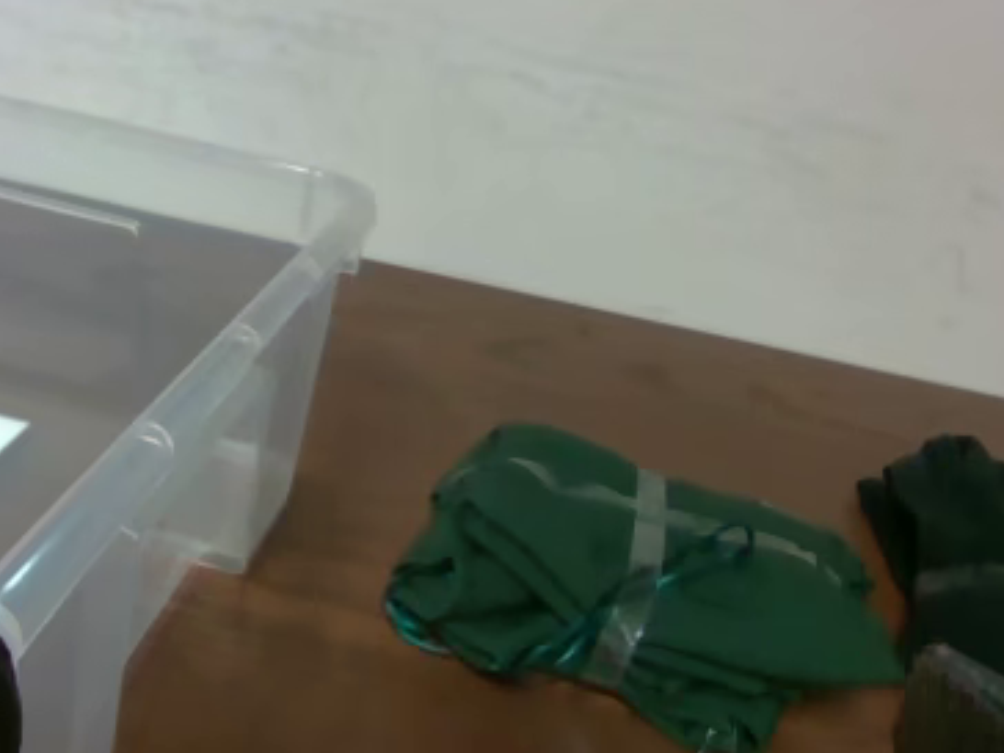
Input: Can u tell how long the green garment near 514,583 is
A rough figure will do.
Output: The estimate for the length of the green garment near 514,583 is 16 cm.
